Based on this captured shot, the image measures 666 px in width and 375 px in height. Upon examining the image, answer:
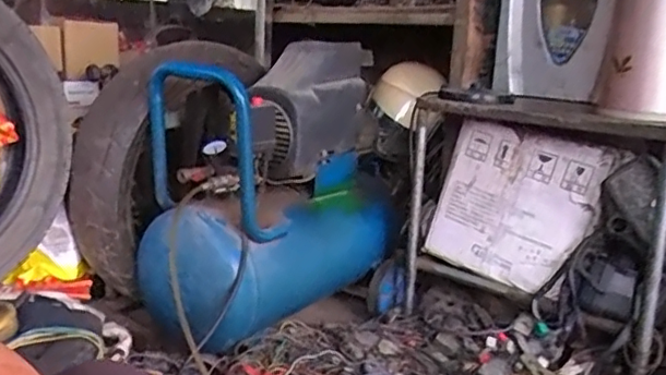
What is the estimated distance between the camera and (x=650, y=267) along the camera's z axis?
105.3 cm

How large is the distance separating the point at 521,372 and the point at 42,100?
992mm

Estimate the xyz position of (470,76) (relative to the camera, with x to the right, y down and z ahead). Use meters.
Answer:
(0.322, -0.261, 1.448)

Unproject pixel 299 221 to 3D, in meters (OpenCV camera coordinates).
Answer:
(-0.066, 0.069, 1.227)

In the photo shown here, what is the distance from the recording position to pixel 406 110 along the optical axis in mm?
1771

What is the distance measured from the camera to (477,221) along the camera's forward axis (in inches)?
50.31

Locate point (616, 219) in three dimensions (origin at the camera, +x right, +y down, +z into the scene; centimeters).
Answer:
(50.5, 5.7, 109.7)

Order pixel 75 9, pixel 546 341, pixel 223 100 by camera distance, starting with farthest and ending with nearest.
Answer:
pixel 223 100 → pixel 75 9 → pixel 546 341

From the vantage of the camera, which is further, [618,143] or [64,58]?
[64,58]

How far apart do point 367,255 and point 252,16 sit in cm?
76.7

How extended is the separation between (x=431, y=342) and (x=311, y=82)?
22.82 inches

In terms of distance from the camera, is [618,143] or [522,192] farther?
[522,192]

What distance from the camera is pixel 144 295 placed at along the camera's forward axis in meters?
1.175

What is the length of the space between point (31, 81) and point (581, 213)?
1.032m

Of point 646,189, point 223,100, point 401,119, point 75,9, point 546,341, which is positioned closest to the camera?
point 646,189

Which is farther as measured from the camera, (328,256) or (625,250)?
(328,256)

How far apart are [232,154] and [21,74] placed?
392 mm

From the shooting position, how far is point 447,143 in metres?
1.521

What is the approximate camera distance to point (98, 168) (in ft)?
3.729

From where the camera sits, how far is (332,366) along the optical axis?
109.8 centimetres

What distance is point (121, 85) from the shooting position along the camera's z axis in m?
1.170

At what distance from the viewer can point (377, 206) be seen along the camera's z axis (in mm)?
1528

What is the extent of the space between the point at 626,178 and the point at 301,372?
674 millimetres
